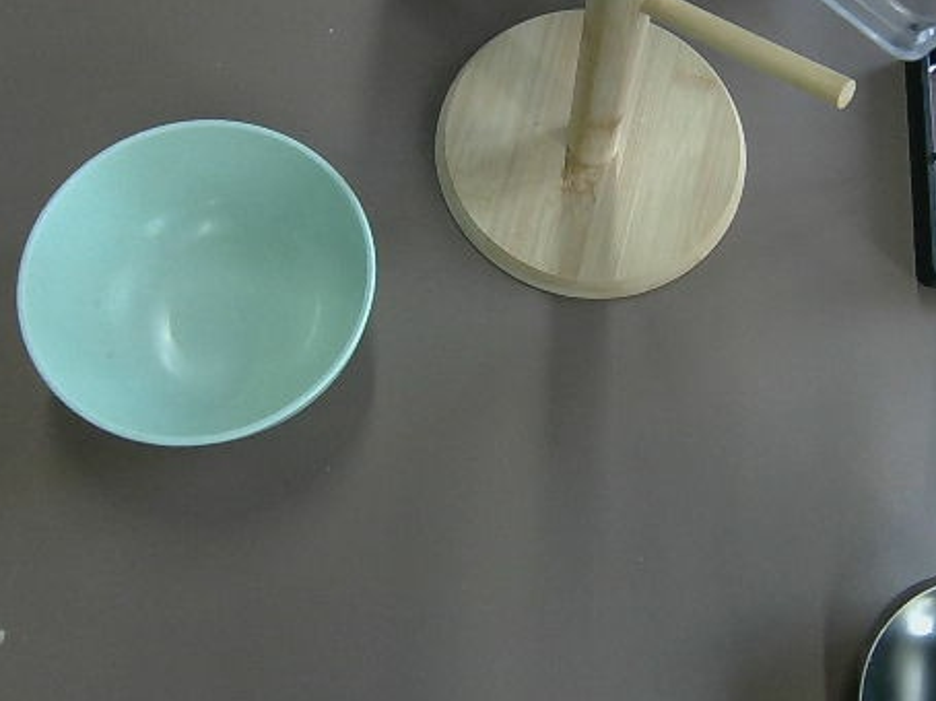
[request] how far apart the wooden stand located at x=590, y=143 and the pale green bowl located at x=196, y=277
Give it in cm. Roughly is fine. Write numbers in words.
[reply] eighteen centimetres
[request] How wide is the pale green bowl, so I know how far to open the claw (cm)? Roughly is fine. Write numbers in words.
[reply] thirteen centimetres
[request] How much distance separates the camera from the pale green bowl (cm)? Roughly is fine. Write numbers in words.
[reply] forty-two centimetres
